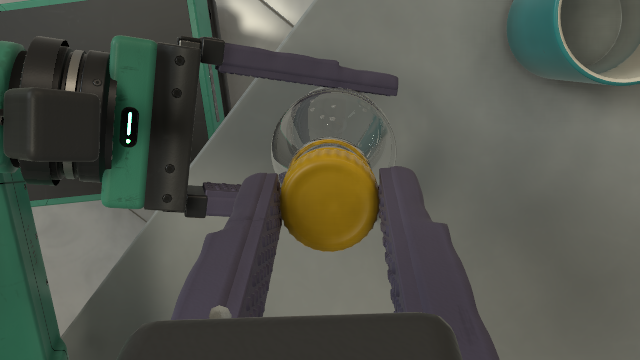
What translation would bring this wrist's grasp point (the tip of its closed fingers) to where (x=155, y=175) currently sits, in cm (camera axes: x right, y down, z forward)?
(-8.3, -0.7, 8.6)

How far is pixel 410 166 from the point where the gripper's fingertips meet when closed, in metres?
0.239

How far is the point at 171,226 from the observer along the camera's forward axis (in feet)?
1.369

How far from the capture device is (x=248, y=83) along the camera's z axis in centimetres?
123.4

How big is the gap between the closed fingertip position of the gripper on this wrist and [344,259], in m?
0.255

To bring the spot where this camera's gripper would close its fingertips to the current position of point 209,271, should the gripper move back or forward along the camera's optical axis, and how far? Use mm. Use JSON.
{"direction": "back", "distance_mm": 53}

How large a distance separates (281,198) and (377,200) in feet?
0.095

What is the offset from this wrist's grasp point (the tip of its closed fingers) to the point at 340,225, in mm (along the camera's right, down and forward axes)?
(3, 9, -10)

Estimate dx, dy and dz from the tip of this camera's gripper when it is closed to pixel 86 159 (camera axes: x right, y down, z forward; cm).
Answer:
(-8.4, -1.1, 1.2)

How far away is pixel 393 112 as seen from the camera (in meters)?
0.390

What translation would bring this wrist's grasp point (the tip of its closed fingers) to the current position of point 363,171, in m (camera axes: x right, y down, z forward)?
(0.010, -0.007, -0.013)

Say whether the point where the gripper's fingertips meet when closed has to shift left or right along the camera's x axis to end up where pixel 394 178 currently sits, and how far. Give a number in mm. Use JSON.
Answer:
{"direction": "right", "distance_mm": 19}

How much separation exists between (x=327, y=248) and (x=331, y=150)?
30 mm

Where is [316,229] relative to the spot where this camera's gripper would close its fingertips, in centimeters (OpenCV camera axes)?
(-0.4, 1.1, -0.9)

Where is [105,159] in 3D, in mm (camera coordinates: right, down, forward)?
(-99, -9, 241)

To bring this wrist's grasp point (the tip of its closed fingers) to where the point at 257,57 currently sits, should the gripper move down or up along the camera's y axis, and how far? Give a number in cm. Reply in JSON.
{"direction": "up", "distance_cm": 6.6}

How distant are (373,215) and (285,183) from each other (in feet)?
0.092

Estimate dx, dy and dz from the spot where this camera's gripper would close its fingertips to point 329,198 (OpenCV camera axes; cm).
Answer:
(0.0, 0.1, -1.1)

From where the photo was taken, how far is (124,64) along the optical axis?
23.8cm

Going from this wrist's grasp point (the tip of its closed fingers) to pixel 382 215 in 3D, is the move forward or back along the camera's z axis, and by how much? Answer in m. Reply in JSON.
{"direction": "back", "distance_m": 0.023}
